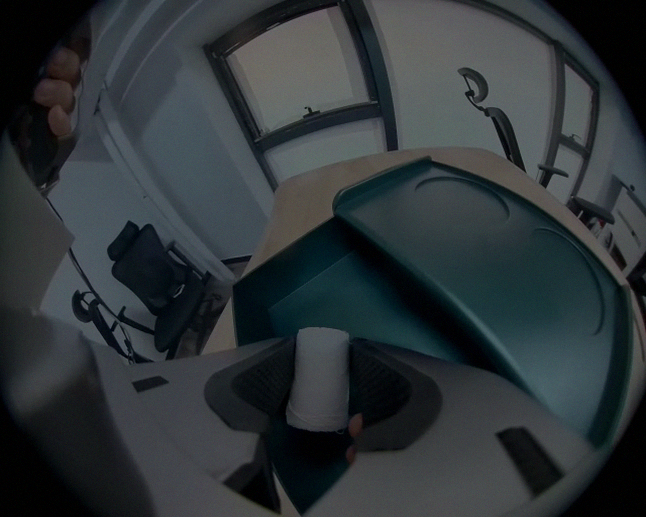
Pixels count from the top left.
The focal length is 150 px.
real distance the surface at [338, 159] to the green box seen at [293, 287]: 110.8cm.
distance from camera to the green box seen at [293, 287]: 15.8cm.
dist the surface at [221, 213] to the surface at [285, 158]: 63.4cm.
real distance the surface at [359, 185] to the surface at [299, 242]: 7.4cm.
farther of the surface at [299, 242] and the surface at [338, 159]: The surface at [338, 159].
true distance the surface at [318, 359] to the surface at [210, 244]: 168.7cm.
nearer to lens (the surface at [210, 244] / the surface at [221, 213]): The surface at [221, 213].
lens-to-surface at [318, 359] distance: 8.6cm.
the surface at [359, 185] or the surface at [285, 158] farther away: The surface at [285, 158].
